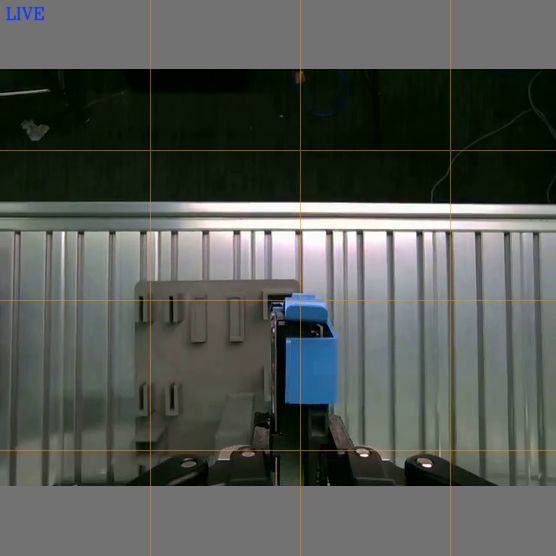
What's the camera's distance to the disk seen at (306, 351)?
0.126 meters or so.

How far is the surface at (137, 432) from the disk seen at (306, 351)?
Estimated: 0.361 meters.

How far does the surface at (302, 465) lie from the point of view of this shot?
Approximately 0.132 meters.

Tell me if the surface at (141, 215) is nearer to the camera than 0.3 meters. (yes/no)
No

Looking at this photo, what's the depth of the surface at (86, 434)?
0.426 meters from the camera.

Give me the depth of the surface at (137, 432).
0.402 meters or so.

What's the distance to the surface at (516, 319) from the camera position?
It's 0.450 meters away.

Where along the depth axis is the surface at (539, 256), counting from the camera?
Close to 0.454 meters.

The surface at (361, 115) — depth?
1.266 meters or so.

